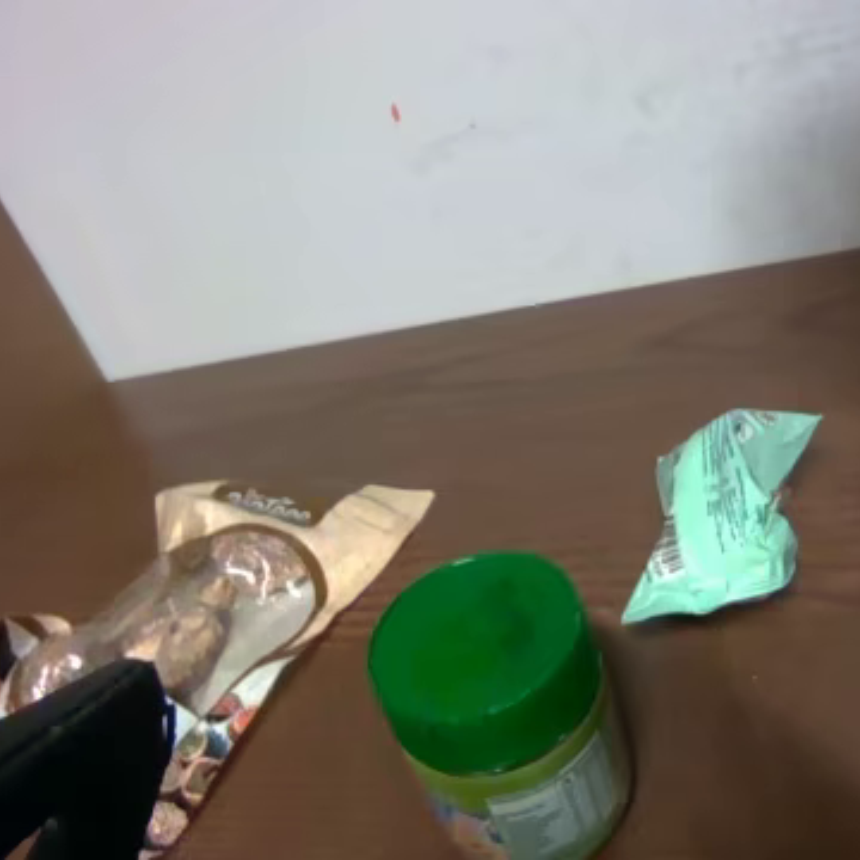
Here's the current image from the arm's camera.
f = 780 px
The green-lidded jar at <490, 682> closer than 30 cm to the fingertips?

Yes.

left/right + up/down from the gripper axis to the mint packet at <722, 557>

6.9 cm right; 9.9 cm down.

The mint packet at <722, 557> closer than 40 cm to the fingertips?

Yes.

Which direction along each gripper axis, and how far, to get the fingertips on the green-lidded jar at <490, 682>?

1.3 cm left; 8.3 cm down; 9.0 cm forward.

